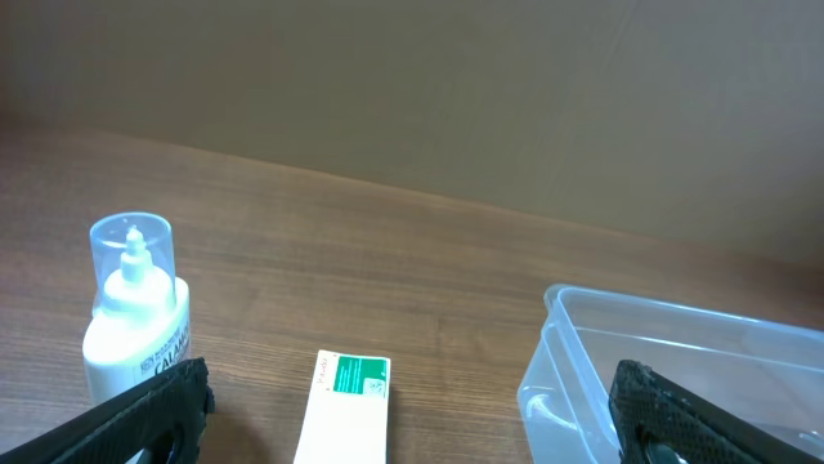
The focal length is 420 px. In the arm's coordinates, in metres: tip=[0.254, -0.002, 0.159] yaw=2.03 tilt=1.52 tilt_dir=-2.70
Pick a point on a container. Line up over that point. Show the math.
Container: pixel (744, 361)
Where the gripper would land: below the picture
Error right in the picture ≈ 0.291 m
Error up in the picture ≈ 0.167 m
Picture right, in the arm's axes = (cos(yaw), sin(yaw)) = (cos(2.03), sin(2.03)) = (-0.443, 0.896)
Picture up, in the arm's axes = (-sin(yaw), cos(yaw)) = (-0.896, -0.443)
Move = error right × picture right + error up × picture up = 0.291 × (-0.443, 0.896) + 0.167 × (-0.896, -0.443) = (-0.279, 0.187) m
Target = tip + move = (0.254, -0.002) + (-0.279, 0.187) = (-0.025, 0.185) m
Distance to move = √((-0.279)² + 0.187²) = 0.336 m
Lined up to begin with (within 0.02 m)? 0.336 ≥ 0.02, so no
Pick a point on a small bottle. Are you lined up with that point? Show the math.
Small bottle: pixel (135, 340)
Where the gripper would land: below the picture
Error right in the picture ≈ -0.107 m
Error up in the picture ≈ 0.072 m
Picture right, in the arm's axes = (cos(yaw), sin(yaw)) = (cos(2.03), sin(2.03)) = (-0.443, 0.896)
Picture up, in the arm's axes = (-sin(yaw), cos(yaw)) = (-0.896, -0.443)
Move = error right × picture right + error up × picture up = -0.107 × (-0.443, 0.896) + 0.072 × (-0.896, -0.443) = (-0.017, -0.128) m
Target = tip + move = (0.254, -0.002) + (-0.017, -0.128) = (0.237, -0.130) m
Distance to move = √((-0.017)² + (-0.128)²) = 0.129 m
Lined up (within 0.02 m)? 0.129 ≥ 0.02, so no
